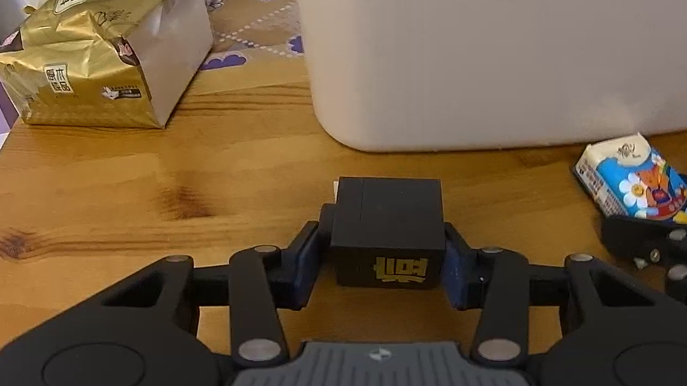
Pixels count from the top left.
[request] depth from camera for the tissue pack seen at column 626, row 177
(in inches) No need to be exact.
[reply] The depth is 7 inches.
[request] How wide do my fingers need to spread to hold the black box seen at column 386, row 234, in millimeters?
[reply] About 37 millimeters across.
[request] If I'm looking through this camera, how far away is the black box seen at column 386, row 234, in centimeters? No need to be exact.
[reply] It's roughly 13 centimeters from the lens.
